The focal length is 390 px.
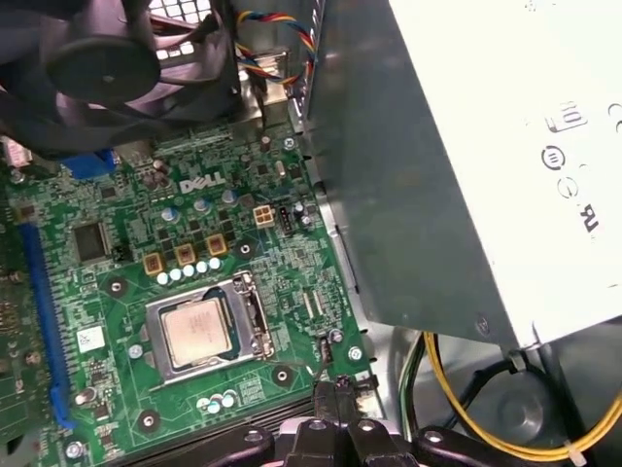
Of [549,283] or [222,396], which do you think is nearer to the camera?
[549,283]

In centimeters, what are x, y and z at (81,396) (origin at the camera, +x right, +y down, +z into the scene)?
(-12.0, 8.2, 19.8)

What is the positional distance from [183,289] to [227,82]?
11.6cm

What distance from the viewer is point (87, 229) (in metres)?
0.219

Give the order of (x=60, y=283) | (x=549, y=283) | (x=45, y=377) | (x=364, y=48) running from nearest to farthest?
(x=549, y=283) < (x=364, y=48) < (x=45, y=377) < (x=60, y=283)

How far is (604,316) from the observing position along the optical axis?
9.0cm

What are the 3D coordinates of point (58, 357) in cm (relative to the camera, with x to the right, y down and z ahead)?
(-13.4, 6.3, 20.2)

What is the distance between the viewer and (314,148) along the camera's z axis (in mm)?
245

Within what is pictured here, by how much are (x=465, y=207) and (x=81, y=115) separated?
16.3cm

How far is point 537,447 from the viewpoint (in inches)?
9.17

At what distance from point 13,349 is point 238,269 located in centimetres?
11.2

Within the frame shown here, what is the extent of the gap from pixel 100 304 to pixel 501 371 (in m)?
0.242

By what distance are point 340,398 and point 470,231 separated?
0.244ft

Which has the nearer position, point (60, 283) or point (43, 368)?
point (43, 368)

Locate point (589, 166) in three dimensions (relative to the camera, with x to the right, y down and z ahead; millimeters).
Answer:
(71, -18, 97)

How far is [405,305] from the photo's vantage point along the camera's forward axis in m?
0.159

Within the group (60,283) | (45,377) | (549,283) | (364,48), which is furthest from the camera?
(60,283)

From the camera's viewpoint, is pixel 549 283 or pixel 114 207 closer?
pixel 549 283

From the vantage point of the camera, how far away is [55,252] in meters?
0.217

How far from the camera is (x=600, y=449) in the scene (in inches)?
8.40

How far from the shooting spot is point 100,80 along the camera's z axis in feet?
0.446

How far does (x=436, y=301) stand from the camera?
127mm

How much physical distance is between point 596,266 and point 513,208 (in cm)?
2.4
